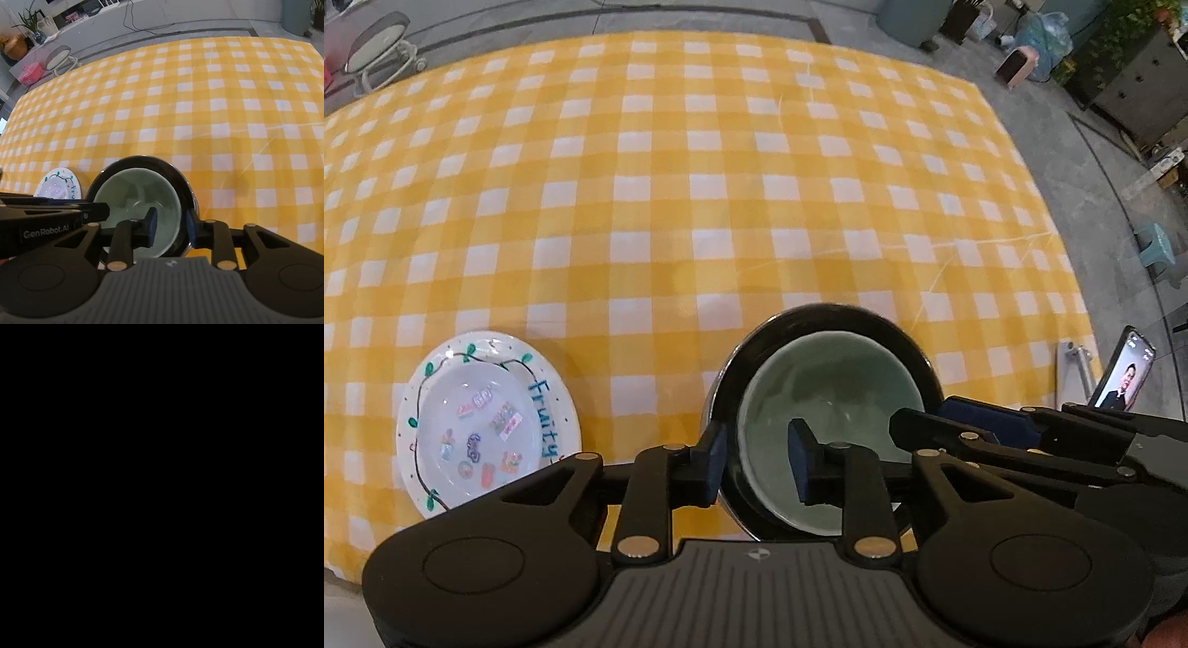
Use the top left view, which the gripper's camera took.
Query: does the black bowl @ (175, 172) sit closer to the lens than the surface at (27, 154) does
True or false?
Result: true
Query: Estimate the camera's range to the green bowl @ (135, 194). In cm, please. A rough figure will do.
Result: 18
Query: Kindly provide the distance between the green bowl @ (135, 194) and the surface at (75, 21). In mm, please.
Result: 2003
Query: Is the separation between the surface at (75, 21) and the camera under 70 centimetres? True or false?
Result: false
